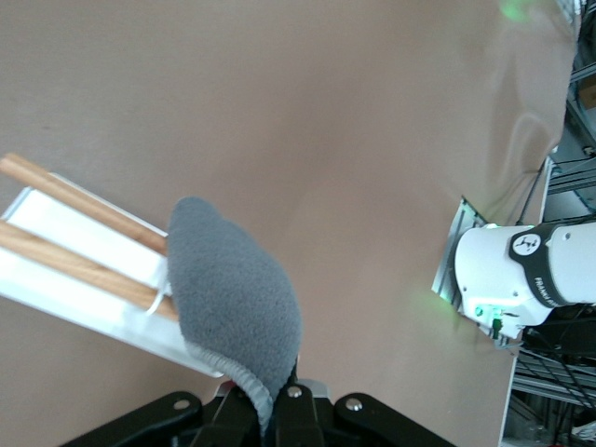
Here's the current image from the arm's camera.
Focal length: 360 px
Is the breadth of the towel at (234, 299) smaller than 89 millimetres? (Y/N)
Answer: Y.
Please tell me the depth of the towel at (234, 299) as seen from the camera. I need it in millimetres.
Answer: Maybe 144 millimetres.
